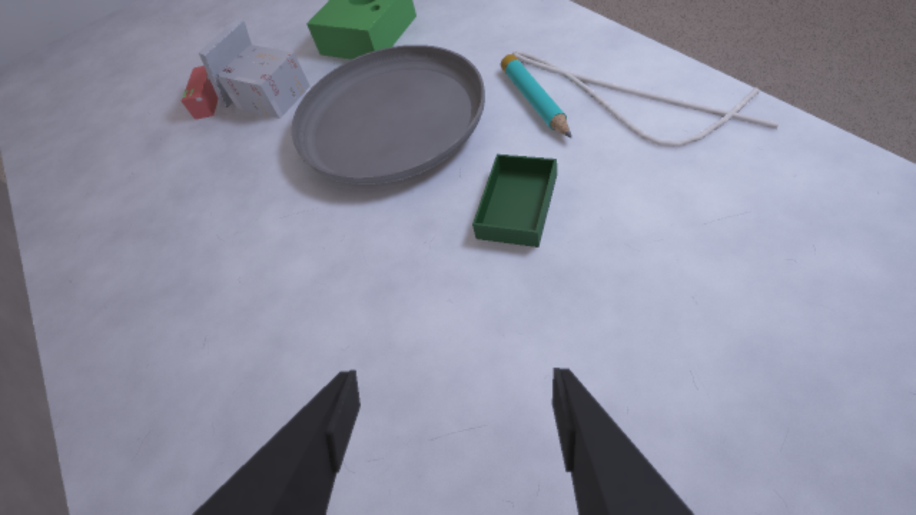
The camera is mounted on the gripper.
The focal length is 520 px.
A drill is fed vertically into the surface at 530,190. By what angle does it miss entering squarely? 0°
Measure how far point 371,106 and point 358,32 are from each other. 9.7cm
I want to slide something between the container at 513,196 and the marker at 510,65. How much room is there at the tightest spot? 3.8cm
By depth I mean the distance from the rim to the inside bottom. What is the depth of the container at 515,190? 1.8cm
